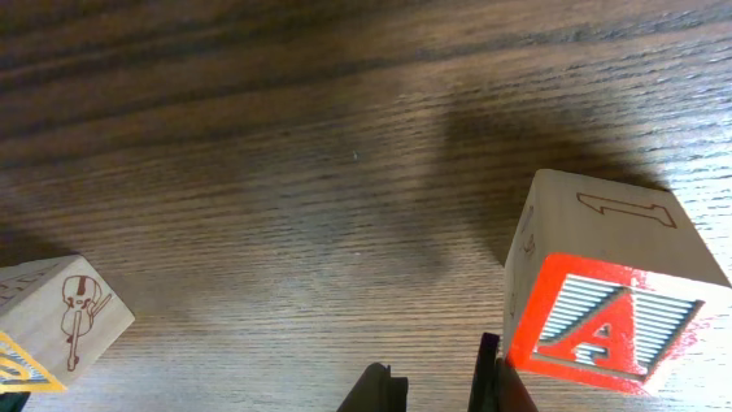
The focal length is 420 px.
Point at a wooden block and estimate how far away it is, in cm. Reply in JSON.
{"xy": [65, 316], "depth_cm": 13.1}
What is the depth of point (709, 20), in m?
0.072
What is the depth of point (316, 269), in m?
0.123
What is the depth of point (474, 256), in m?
0.110
